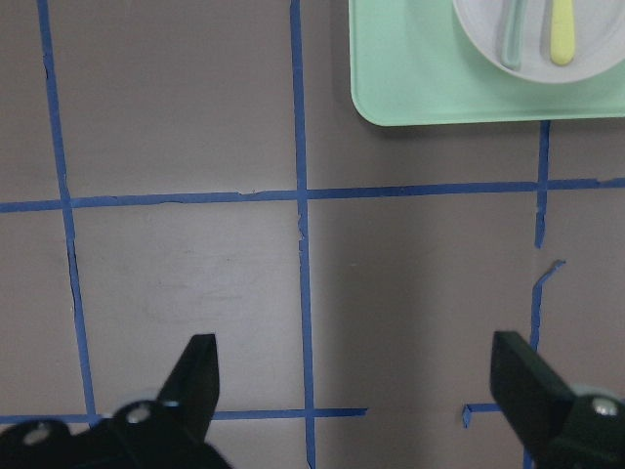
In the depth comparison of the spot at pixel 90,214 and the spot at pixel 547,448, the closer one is the spot at pixel 547,448.
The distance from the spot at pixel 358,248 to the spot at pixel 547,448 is 0.382 m.
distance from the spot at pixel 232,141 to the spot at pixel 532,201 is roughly 0.307 m
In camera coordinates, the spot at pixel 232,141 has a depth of 0.452 m.
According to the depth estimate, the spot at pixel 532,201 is 0.461 m from the camera.
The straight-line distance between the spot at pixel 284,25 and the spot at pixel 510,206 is 0.284 m.
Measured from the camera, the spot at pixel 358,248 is 0.470 m away.
